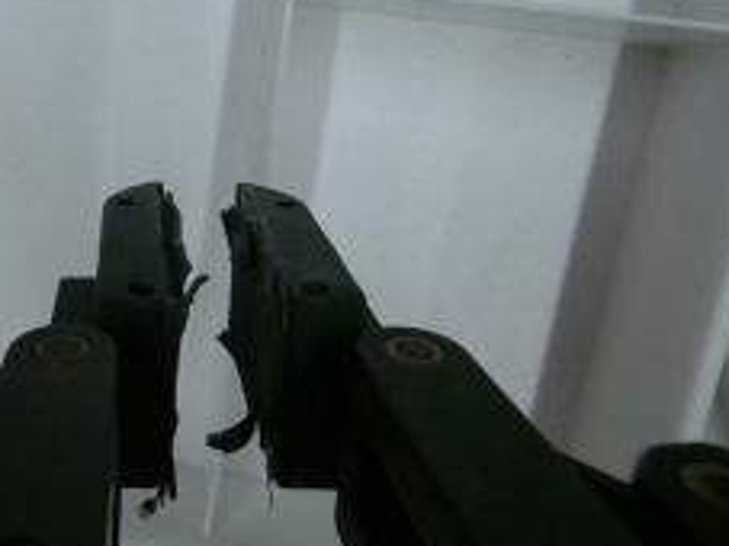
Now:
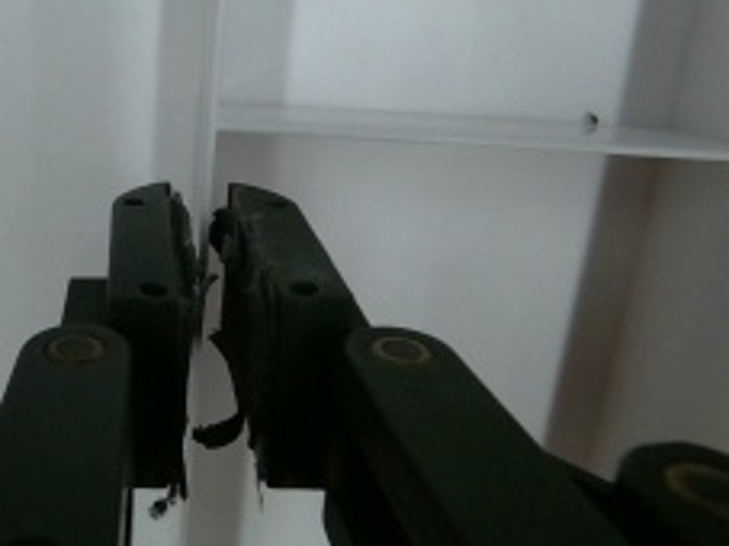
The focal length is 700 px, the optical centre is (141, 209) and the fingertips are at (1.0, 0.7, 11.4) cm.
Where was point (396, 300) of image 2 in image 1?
[431, 184]
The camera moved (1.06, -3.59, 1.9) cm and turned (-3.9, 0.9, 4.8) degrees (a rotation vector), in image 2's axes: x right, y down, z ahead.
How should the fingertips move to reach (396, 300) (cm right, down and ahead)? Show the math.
Same point in image 1: (431, 184)
Lens distortion: small
With the camera's turn undone = (431, 184) rotated by (3.9, -0.9, -4.8) degrees = (415, 113)
Shift in y = 113 - 300 = -187 px
Pixels from centre = 113 - 209 = -96 px
Depth = (focal length * move down - pixels from centre * move ahead) / shift = (700 * (-3.59) - (-96) * 1.9) / (-187) = (-2513 - (-182.4)) / (-187) = -2330.6 / (-187) = 12.5 cm
Right of the camera = (x - centre x) * depth / focal length = (396 - 141) * 12.5 / 700 = 4.6 cm
Down from the camera = (y - centre y) * depth / focal length = (300 - 209) * 12.5 / 700 = 1.6 cm
Offset = (right, down, depth) - fingertips = (4.6, 1.6, 12.5) - (1.0, 0.7, 11.4) = (3.6, 0.9, 1.1) cm
Is that point where the fingertips would close? maybe
